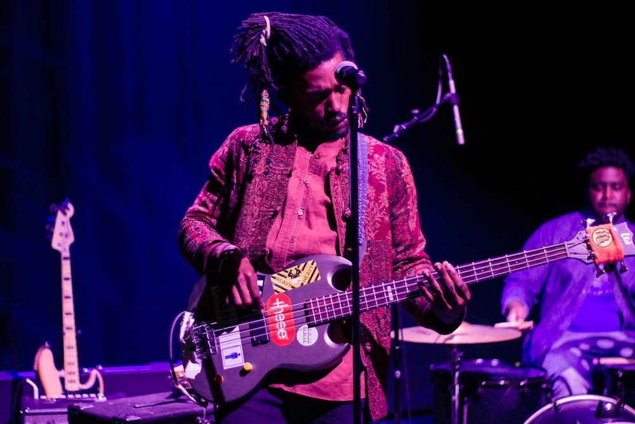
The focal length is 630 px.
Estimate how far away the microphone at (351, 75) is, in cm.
195.7
